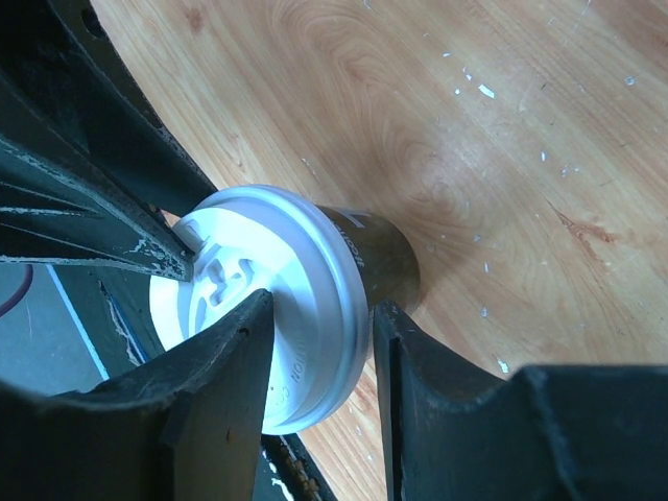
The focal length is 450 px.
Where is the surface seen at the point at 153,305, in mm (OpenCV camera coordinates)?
(-67, 20, 169)

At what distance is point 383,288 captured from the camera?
7.27 inches

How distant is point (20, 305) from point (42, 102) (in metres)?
0.40

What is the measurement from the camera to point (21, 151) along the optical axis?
12.1 centimetres

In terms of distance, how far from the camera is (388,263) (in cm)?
19.7

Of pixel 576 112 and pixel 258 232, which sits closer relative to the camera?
pixel 258 232

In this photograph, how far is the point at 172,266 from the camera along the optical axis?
155 mm

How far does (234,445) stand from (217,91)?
0.24 meters

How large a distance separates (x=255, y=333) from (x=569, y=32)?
0.559 ft

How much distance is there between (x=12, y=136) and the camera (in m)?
0.12

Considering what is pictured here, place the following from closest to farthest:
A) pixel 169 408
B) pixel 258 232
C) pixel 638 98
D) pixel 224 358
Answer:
pixel 169 408
pixel 224 358
pixel 258 232
pixel 638 98

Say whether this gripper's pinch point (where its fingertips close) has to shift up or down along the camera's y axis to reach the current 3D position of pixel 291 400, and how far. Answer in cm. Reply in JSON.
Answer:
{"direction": "down", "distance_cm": 3.0}

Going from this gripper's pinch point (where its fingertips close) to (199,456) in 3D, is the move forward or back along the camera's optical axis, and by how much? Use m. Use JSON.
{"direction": "back", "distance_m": 0.076}

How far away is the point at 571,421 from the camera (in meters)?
0.03

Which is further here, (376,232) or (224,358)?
(376,232)

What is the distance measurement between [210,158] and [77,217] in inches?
6.13

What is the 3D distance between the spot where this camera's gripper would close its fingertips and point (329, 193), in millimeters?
110

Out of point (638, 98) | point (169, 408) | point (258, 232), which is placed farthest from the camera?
point (638, 98)

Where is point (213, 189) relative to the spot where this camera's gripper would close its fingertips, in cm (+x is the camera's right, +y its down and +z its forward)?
(-4.4, -4.1, 2.7)

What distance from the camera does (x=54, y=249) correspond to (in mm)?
159

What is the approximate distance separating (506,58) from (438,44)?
0.03 metres

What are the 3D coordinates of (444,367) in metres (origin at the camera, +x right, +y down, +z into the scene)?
(0.021, 0.022, 0.084)

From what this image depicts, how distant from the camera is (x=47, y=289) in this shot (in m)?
0.43

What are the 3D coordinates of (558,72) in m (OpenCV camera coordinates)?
(0.093, -0.073, 0.181)

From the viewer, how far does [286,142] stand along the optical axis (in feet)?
0.85

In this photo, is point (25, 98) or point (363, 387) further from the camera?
point (363, 387)

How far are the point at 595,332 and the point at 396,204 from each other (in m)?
0.11
